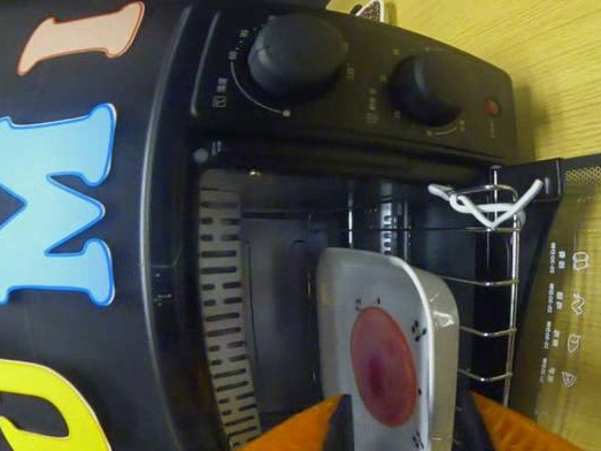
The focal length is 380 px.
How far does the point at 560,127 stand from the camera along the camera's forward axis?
148mm

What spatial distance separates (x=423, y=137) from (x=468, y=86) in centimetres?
3.4

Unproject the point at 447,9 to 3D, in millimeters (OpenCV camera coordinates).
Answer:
(97, -198, 234)

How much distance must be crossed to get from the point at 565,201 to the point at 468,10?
0.182 m

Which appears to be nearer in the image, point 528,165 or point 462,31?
point 528,165

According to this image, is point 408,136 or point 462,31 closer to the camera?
point 408,136

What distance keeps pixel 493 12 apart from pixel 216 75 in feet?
0.636

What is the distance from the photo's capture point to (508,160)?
0.507ft

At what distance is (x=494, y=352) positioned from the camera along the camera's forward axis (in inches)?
5.63

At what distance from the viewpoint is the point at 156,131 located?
0.121m

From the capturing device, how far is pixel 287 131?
0.130m

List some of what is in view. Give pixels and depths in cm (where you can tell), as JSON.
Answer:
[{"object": "white square plate", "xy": [413, 331]}, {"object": "wire rack", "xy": [495, 308]}, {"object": "black toaster oven", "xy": [355, 84], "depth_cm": 13.6}]

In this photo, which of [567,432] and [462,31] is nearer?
[567,432]

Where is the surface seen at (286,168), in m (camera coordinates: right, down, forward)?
(-0.006, -0.024, 0.138)

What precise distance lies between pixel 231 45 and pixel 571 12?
0.579 feet

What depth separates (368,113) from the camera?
0.137m

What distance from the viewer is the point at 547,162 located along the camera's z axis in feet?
0.421

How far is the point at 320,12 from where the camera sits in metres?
0.132
